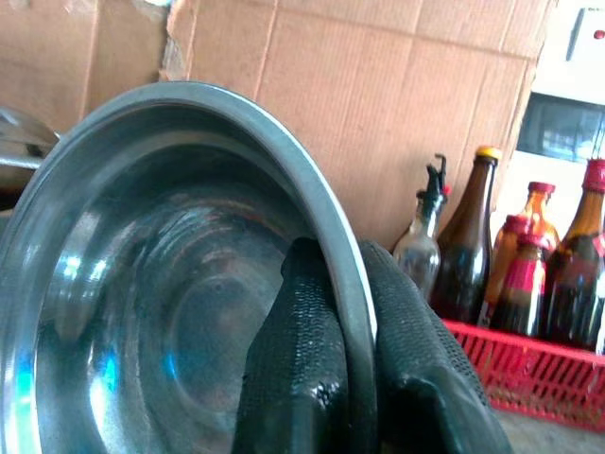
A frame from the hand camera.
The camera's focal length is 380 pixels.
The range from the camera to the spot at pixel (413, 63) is 0.55 meters.
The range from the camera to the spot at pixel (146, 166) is 0.13 meters.
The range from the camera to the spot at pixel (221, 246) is 0.14 meters.
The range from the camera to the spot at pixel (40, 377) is 0.14 meters.
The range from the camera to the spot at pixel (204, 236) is 0.14 meters.
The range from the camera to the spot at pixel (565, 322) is 0.39 meters.
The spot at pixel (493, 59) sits 0.54 meters from the camera.
